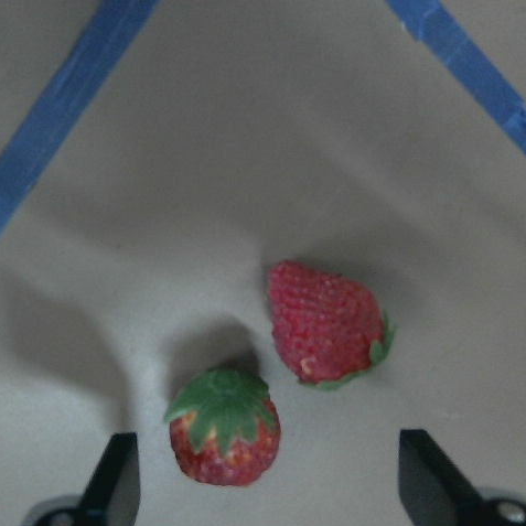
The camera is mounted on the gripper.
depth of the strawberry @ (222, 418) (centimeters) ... 13.3
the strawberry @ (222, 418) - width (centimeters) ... 3.0
